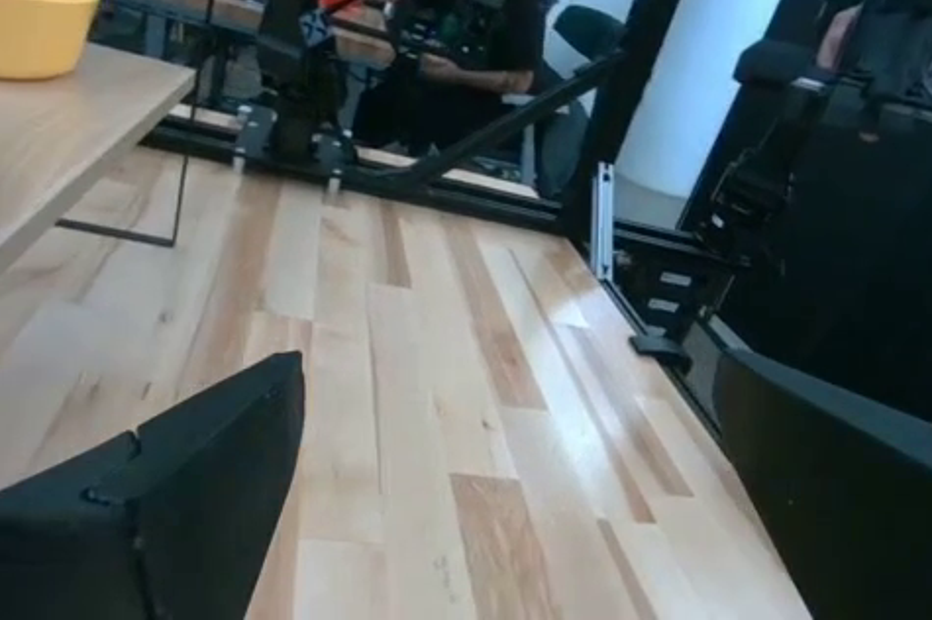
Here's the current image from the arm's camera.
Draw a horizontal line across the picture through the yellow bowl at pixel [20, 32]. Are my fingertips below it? Yes
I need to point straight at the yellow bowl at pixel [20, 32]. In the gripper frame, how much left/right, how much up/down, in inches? Left: 9.2 in and up: 2.4 in
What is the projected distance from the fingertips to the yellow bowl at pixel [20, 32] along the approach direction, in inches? About 9.6 in
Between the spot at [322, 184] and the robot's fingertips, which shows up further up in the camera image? The spot at [322, 184]
